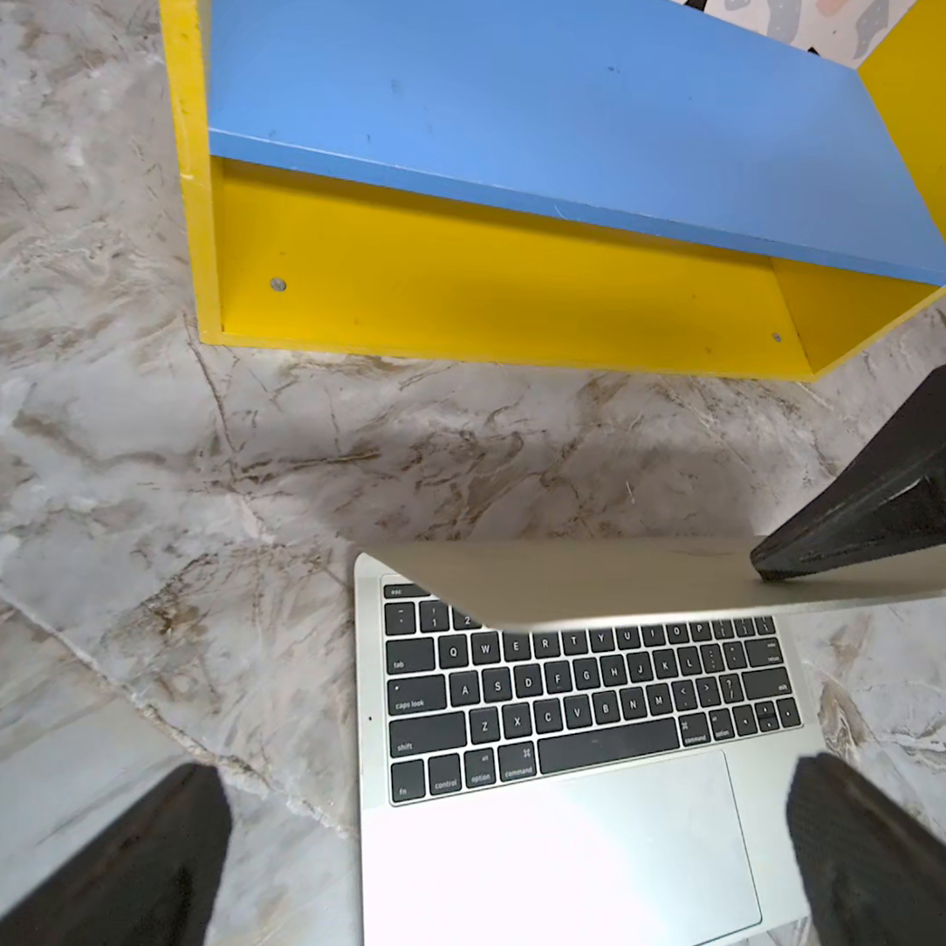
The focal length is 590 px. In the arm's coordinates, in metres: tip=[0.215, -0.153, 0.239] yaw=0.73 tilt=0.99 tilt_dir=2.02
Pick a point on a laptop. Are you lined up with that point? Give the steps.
Laptop: pixel (575, 759)
Spot straight below the gripper: (327, 773)
Error right in the picture ≈ 0.131 m
Error up in the picture ≈ 0.006 m
Picture right, in the arm's axes = (cos(yaw), sin(yaw)) = (cos(0.73), sin(0.73)) = (0.745, 0.667)
Picture up, in the arm's axes = (-sin(yaw), cos(yaw)) = (-0.667, 0.745)
Move = error right × picture right + error up × picture up = 0.131 × (0.745, 0.667) + 0.006 × (-0.667, 0.745) = (0.094, 0.092) m
New position = tip + move = (0.215, -0.153) + (0.094, 0.092) = (0.309, -0.061) m
Distance to move = √(0.094² + 0.092²) = 0.132 m
Lined up (within 0.02 m)? 0.132 ≥ 0.02, so no
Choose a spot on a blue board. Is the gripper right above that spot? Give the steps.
Blue board: pixel (424, 58)
Spot straight below the gripper: (327, 773)
Error right in the picture ≈ -0.012 m, after correcting for the viewing angle (in raw pixels, the point is right of the landing spot)
Error up in the picture ≈ 0.294 m
Picture right, in the arm's axes = (cos(yaw), sin(yaw)) = (cos(0.73), sin(0.73)) = (0.745, 0.667)
Picture up, in the arm's axes = (-sin(yaw), cos(yaw)) = (-0.667, 0.745)
Move = error right × picture right + error up × picture up = -0.012 × (0.745, 0.667) + 0.294 × (-0.667, 0.745) = (-0.205, 0.211) m
New position = tip + move = (0.215, -0.153) + (-0.205, 0.211) = (0.010, 0.058) m
Distance to move = √((-0.205)² + 0.211²) = 0.294 m
Lined up (within 0.02 m)? 0.294 ≥ 0.02, so no
